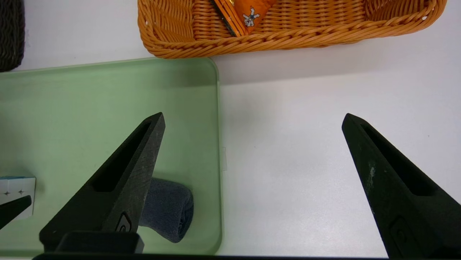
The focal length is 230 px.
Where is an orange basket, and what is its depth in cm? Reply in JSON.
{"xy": [183, 30], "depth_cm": 30.3}
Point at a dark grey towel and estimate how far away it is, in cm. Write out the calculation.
Location: (167, 214)
Edges: (161, 235), (176, 183)
Apparent size = √((176 − 161)² + (235 − 183)²) = 54 px
Actual size ≈ 5.9 cm
Distance = focal length × actual size ÷ apparent size = 230 × 5.9 ÷ 54 = 25.1 cm
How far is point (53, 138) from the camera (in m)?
0.344
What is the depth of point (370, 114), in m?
0.290
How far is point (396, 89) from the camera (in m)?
0.289
